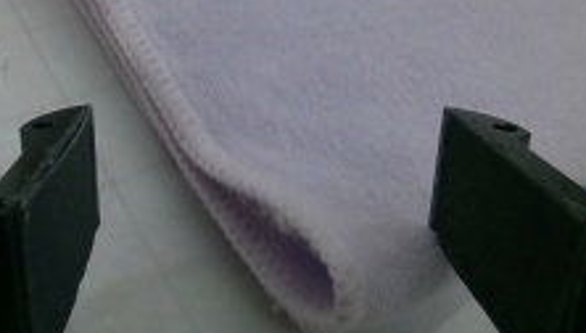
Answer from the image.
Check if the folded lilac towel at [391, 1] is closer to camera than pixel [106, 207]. no
